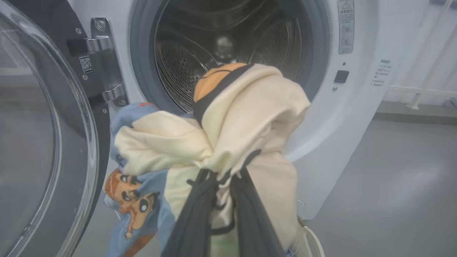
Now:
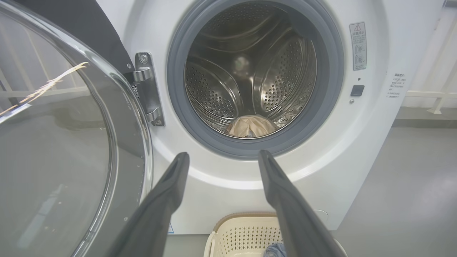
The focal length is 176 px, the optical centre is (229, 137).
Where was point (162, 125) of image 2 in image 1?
[127, 105]
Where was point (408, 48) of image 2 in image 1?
[398, 33]
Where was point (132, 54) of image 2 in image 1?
[86, 18]
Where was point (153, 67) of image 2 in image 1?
[113, 36]
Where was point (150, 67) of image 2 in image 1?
[108, 36]
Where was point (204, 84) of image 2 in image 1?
[183, 65]
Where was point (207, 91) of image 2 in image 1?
[187, 74]
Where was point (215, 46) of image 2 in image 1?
[196, 23]
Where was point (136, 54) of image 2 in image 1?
[92, 19]
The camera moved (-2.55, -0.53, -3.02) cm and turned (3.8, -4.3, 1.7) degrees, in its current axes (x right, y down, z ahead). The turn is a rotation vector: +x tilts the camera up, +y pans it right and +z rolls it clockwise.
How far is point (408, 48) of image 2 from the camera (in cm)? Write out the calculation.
In image 1: (398, 33)
Lens distortion: too large to triangulate
Depth ≈ 29.0 cm
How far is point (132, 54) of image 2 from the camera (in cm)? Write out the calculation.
In image 1: (86, 18)
Lens distortion: too large to triangulate
Depth ≈ 30.0 cm
